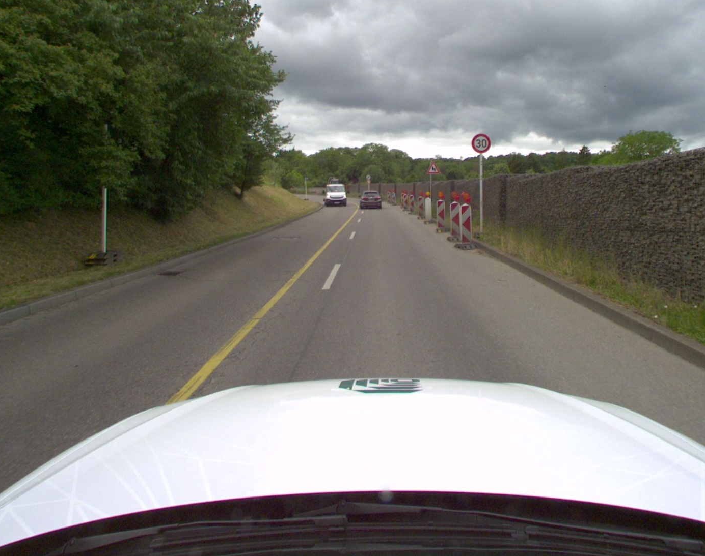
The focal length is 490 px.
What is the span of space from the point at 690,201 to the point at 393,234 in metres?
12.7

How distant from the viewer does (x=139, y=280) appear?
31.5ft

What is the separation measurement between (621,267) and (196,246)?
1053cm

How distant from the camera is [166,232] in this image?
15581 millimetres

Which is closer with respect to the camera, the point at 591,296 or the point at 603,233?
the point at 591,296

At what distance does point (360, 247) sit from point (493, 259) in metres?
4.32

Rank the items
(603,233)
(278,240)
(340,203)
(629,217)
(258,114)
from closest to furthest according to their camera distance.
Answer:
1. (629,217)
2. (603,233)
3. (258,114)
4. (278,240)
5. (340,203)

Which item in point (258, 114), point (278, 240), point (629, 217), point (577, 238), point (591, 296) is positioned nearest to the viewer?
point (591, 296)

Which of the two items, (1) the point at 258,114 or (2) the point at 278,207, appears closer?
(1) the point at 258,114

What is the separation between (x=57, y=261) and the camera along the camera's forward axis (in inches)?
392

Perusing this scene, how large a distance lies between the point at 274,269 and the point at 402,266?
2694mm

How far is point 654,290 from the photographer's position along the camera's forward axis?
641cm

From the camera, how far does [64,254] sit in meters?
10.5

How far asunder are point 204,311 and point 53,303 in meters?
2.32

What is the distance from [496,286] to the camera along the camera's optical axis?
8.28 m

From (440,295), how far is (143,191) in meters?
9.69

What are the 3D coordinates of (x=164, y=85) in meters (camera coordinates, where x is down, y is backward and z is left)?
(-4.16, -10.46, 4.13)

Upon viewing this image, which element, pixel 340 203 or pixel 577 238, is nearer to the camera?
pixel 577 238

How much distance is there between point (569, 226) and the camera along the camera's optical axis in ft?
32.1

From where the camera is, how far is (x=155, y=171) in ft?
50.0

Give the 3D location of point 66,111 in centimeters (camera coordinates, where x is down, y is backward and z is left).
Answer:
(-324, -954, 561)

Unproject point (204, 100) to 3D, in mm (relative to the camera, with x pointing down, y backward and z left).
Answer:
(-5011, -13721, 4266)

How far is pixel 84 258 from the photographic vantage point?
10822 millimetres
